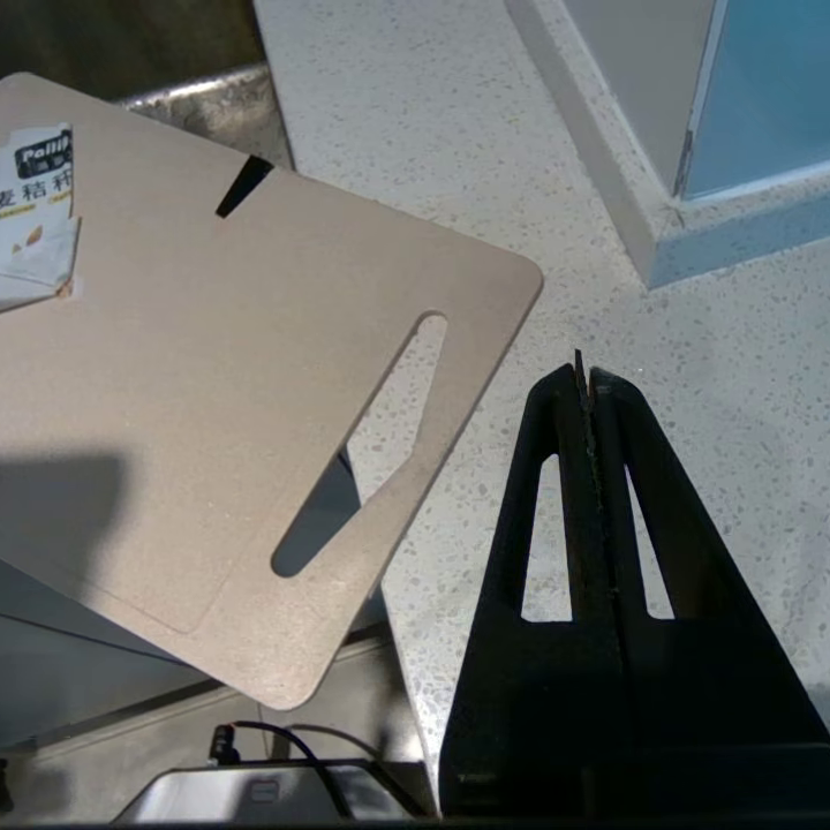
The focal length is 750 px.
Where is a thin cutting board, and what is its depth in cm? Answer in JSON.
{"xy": [115, 424], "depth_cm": 35.9}
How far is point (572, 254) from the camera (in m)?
0.393
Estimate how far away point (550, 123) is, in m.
0.433
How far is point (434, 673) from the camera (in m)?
0.305
